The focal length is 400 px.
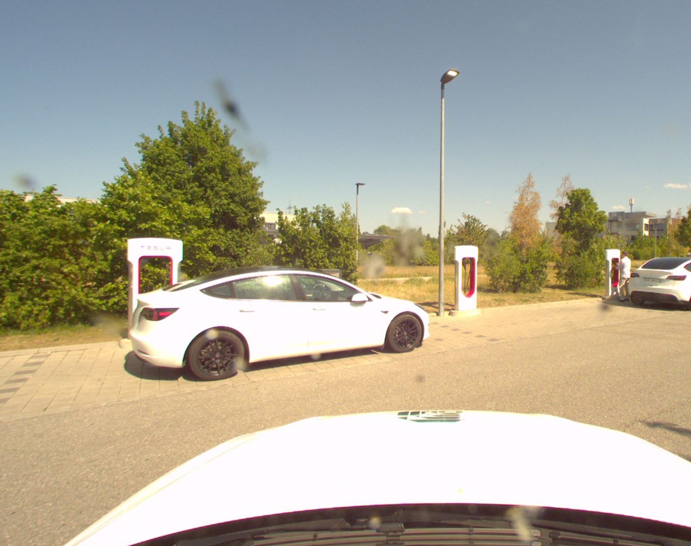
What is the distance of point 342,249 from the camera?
11167 mm

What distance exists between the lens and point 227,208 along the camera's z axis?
40.7 ft

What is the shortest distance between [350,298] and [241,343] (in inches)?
67.0

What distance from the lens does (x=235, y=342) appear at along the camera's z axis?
19.1 feet

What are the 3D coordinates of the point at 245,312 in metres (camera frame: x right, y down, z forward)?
(-1.28, 0.52, 5.91)

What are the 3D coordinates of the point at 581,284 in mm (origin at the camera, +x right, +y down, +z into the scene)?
(10366, 546, 16130)

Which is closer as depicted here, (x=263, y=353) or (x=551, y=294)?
(x=263, y=353)

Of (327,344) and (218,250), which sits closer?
(327,344)

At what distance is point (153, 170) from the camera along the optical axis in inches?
517

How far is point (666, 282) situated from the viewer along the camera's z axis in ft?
35.0

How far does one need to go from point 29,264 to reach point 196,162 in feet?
14.5

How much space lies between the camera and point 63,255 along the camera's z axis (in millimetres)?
9499

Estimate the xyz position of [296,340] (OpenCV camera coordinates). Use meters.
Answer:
(-0.64, 0.97, 6.19)

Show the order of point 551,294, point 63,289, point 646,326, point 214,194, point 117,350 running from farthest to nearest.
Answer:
point 551,294 > point 214,194 > point 63,289 > point 646,326 > point 117,350

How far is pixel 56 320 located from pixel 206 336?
5.84 metres

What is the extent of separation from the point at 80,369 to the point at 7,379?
27.6 inches

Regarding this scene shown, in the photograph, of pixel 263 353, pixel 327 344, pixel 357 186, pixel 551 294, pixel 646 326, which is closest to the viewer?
pixel 263 353

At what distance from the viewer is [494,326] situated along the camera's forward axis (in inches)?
347

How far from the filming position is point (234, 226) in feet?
46.0

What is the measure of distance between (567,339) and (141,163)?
40.8ft

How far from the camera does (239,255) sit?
13.1 meters

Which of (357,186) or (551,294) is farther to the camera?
(357,186)

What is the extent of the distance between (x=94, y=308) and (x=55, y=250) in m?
1.40
